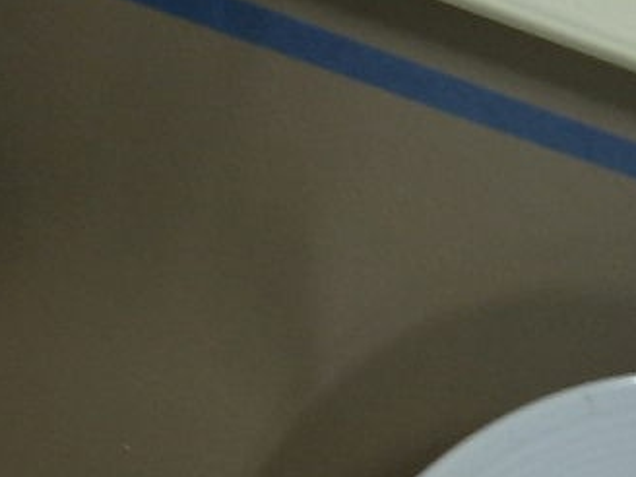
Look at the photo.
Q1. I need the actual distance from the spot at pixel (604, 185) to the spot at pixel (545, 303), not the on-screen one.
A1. 3.9 centimeters.

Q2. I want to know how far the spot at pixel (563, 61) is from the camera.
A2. 26.8 centimeters.

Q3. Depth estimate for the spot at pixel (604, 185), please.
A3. 26.8 centimeters.

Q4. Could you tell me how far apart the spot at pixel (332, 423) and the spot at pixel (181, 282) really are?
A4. 5.7 centimeters.

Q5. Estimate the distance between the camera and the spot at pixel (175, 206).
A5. 24.2 centimeters.

